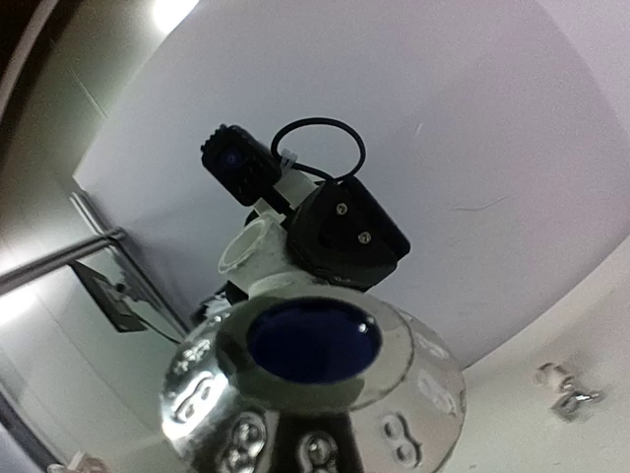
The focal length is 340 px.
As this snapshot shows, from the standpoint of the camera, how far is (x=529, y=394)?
17.46 inches

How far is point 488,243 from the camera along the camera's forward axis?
0.59m

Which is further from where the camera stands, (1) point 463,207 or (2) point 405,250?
(1) point 463,207

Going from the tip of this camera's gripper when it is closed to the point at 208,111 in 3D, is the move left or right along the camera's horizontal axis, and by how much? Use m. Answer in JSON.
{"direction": "left", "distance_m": 0.204}

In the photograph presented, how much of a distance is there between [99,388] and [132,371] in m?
0.32

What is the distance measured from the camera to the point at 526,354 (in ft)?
1.72

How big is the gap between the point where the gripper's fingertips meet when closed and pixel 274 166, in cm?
16.5

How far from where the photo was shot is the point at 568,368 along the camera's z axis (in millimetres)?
416

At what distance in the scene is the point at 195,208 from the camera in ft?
2.27

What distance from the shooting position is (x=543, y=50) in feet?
1.57

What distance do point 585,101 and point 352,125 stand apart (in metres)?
0.49

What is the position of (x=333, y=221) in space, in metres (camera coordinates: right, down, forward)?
(0.014, -0.009, 0.190)

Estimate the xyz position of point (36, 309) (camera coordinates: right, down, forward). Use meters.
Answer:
(-1.329, 0.356, 1.271)

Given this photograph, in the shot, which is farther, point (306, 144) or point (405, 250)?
point (306, 144)

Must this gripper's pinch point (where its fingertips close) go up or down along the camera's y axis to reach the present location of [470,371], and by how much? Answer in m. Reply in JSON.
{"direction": "down", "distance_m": 0.227}

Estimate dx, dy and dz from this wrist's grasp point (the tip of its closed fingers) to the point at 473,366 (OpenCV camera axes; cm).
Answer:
(34.4, 21.7, 52.1)

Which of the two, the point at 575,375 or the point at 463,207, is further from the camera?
the point at 463,207

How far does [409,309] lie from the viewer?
2.154ft

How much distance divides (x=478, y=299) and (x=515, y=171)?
26.2cm

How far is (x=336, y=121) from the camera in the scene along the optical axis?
0.59 metres

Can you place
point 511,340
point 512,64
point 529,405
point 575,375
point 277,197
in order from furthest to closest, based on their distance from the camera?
point 511,340 > point 512,64 > point 529,405 > point 575,375 > point 277,197

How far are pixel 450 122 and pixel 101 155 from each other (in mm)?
777

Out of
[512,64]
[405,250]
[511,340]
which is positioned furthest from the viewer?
[511,340]

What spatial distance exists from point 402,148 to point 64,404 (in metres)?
2.09

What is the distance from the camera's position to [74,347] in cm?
125.6

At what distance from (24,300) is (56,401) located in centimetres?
66.2

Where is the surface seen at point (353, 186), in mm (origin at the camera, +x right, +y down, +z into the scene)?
(28, -31, 204)
